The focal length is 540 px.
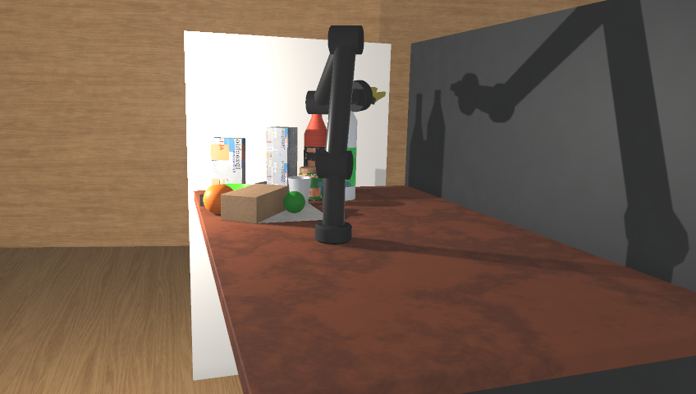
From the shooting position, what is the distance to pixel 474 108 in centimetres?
146.6

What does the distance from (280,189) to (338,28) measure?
451 millimetres

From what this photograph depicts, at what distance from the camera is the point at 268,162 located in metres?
1.57

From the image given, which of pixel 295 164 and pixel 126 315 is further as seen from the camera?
pixel 126 315

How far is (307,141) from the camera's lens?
5.350ft

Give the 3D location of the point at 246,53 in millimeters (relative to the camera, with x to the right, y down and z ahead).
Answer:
(-356, -503, 1892)

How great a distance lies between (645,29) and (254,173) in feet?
4.47

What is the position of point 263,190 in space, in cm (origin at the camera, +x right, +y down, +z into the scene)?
(-21.0, -1.7, 134.8)

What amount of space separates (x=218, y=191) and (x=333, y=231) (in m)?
0.38

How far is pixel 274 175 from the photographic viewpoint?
156.6cm

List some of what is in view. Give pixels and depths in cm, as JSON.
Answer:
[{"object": "box", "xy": [228, 160], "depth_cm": 162.5}, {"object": "ball", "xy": [294, 202], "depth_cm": 135.4}]

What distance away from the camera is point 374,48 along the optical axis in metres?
2.03

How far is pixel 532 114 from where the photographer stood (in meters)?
1.24

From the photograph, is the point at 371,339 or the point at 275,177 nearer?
the point at 371,339

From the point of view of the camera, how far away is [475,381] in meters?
0.60

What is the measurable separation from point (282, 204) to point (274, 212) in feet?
0.17

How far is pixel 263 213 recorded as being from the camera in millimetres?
1286

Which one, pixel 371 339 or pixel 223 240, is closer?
pixel 371 339
